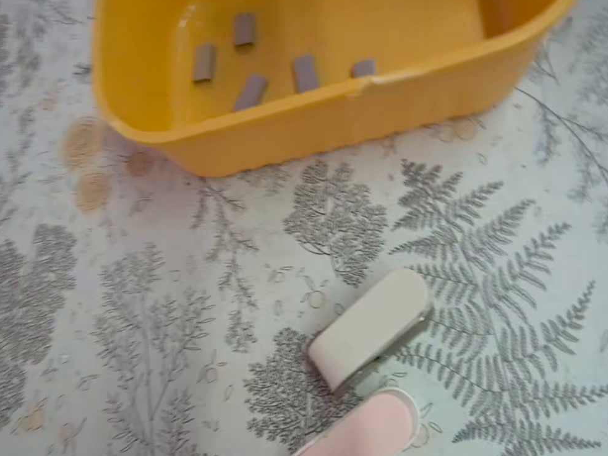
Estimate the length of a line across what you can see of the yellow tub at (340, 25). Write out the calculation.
Physical size ≈ 23.1 cm
Opposite edges: (94, 25), (553, 25)
Size in the image = 553 - 94 = 459 px
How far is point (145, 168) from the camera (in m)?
0.284
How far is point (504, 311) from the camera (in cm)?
20.6
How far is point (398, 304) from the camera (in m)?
0.181
